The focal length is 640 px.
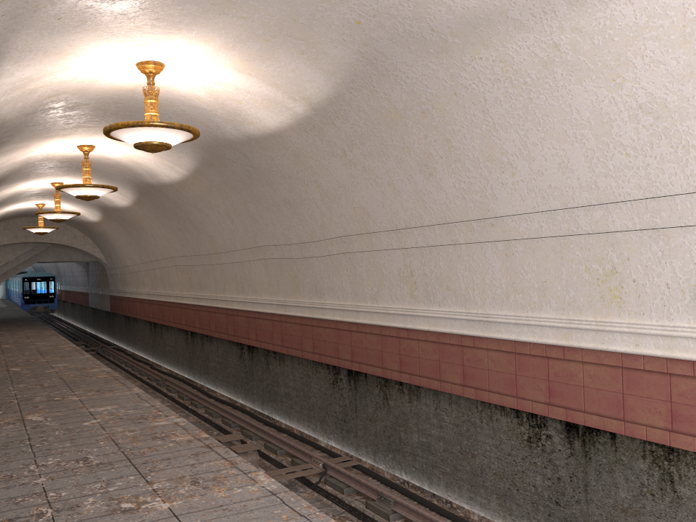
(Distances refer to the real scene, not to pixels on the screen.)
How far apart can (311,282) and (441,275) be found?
10.8 ft

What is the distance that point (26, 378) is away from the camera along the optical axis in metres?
11.1

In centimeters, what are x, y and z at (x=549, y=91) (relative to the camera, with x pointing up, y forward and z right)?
(130, 494, 155)

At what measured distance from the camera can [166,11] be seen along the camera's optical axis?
18.0 ft

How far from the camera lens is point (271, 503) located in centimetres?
475

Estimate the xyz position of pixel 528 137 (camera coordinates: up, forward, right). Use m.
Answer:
(1.04, 5.40, 1.52)

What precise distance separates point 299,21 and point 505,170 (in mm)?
2263

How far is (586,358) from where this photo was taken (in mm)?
5538

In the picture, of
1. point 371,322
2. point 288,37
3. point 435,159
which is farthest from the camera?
point 371,322

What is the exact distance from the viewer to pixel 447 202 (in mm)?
6698

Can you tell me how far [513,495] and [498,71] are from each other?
415 cm

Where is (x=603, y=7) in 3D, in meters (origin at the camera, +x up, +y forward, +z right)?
(1.63, 4.13, 1.64)

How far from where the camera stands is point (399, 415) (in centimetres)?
821

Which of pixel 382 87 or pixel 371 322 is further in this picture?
pixel 371 322

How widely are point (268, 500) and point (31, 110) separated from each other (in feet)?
18.5

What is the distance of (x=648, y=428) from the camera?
505cm

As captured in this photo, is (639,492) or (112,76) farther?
(112,76)

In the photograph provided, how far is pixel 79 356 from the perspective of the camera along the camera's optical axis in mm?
13908

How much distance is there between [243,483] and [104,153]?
8355 millimetres

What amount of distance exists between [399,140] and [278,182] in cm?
318

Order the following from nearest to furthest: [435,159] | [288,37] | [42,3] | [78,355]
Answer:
[42,3], [288,37], [435,159], [78,355]

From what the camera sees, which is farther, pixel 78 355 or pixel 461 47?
pixel 78 355

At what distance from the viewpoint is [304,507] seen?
4.64m
